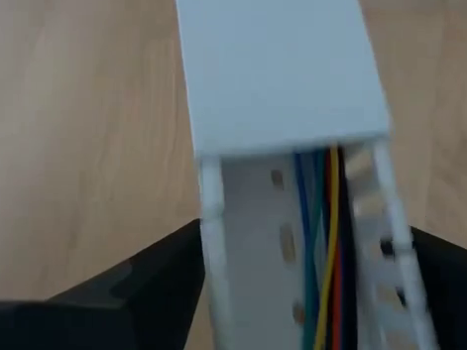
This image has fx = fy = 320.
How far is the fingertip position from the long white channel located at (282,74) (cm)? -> 5.3
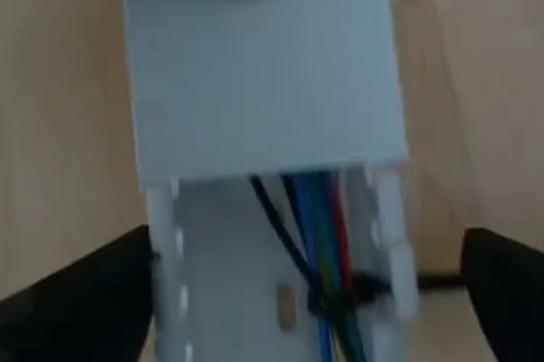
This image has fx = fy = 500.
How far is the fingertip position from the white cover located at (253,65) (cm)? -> 4.3
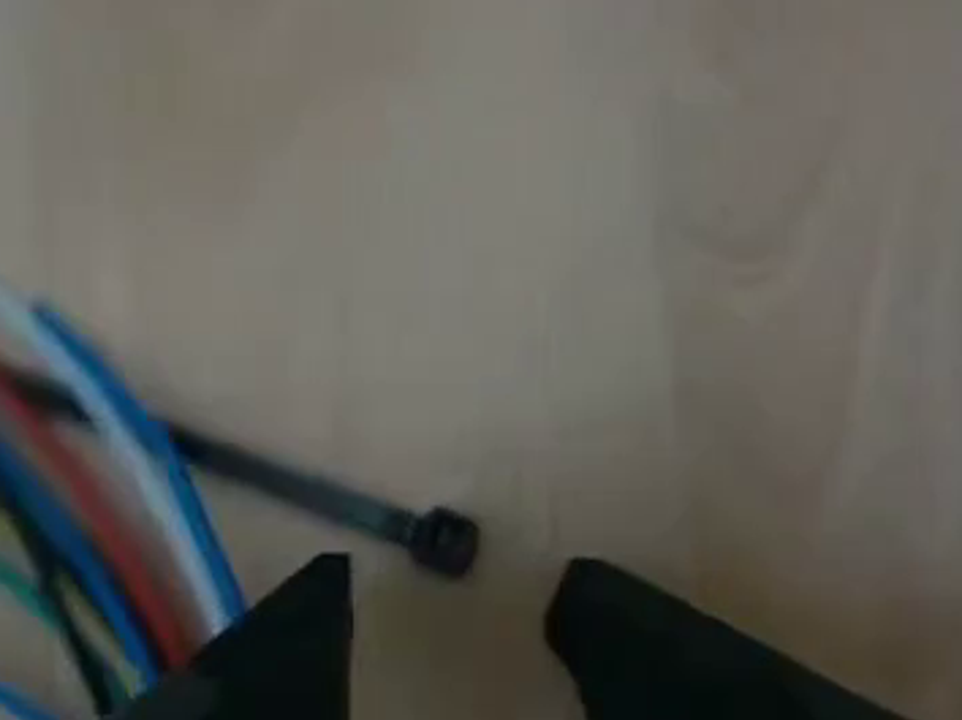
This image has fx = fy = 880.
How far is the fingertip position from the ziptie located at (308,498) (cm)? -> 2.4
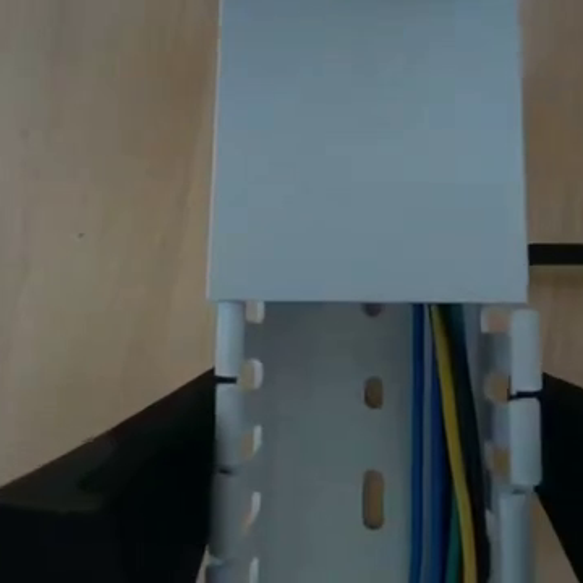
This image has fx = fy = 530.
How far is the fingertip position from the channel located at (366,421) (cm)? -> 0.9
